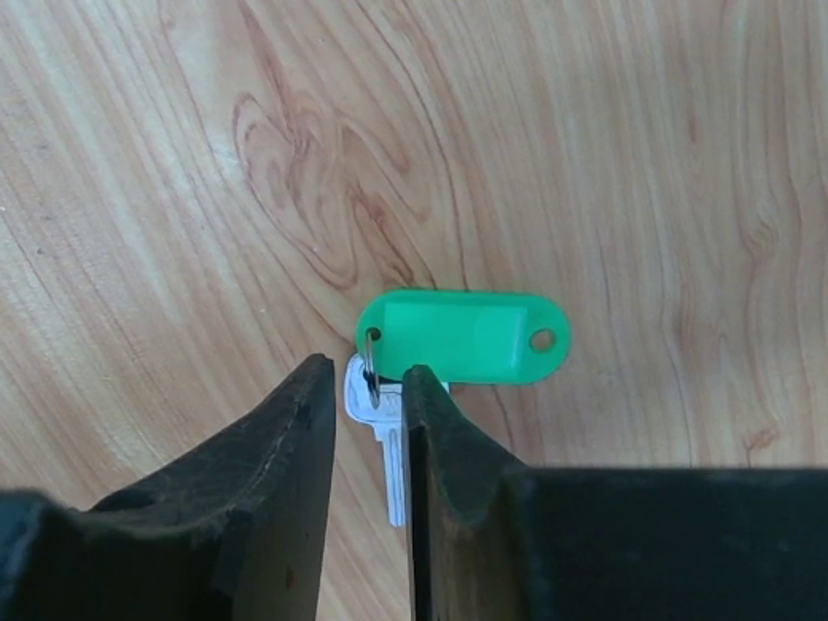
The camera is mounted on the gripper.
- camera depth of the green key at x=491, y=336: 6.1 inches.
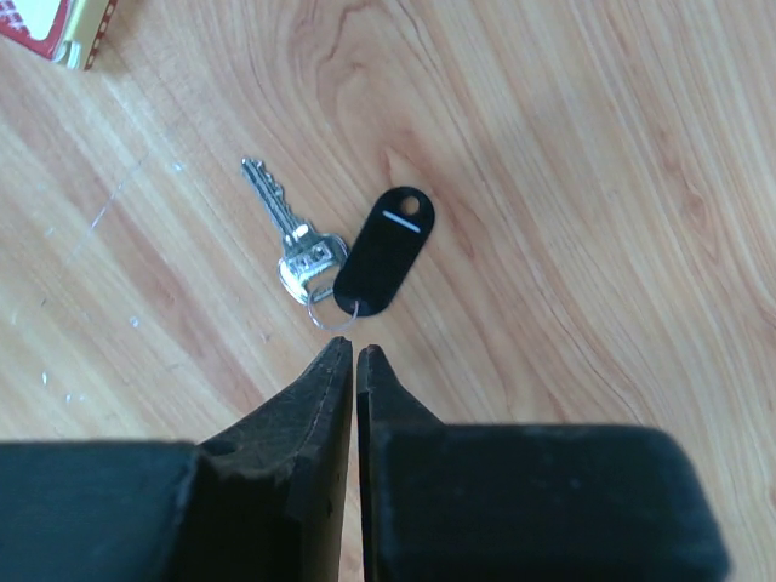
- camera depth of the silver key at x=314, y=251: 7.0 inches.
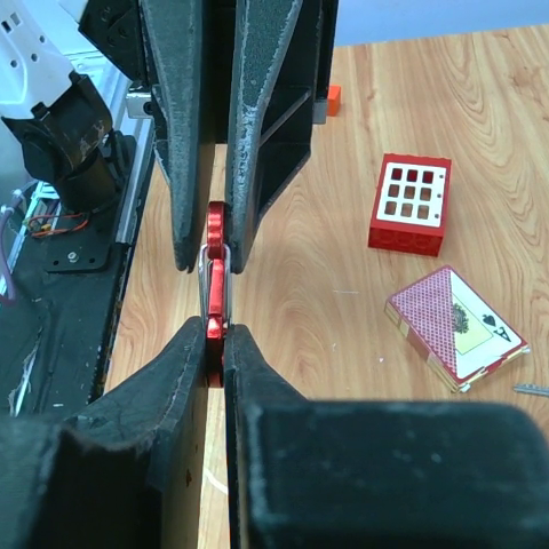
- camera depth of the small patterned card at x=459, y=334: 15.1 inches.
